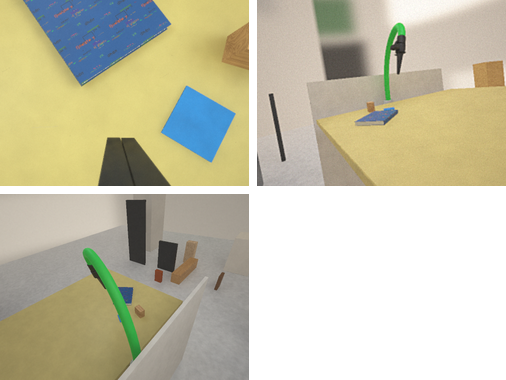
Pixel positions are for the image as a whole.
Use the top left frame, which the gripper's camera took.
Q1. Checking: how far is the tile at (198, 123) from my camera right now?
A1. Close to 36.5 cm.

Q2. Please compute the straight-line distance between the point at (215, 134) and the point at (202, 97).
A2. My estimate is 5.0 cm.

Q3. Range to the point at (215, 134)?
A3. The depth is 36.6 cm.

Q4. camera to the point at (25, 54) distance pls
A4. Close to 35.1 cm.

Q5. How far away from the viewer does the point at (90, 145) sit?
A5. Depth: 34.8 cm.

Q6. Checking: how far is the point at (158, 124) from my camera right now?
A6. 36.2 cm.

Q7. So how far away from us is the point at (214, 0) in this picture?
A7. Maybe 39.4 cm.

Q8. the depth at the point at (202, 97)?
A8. Looks like 37.0 cm.

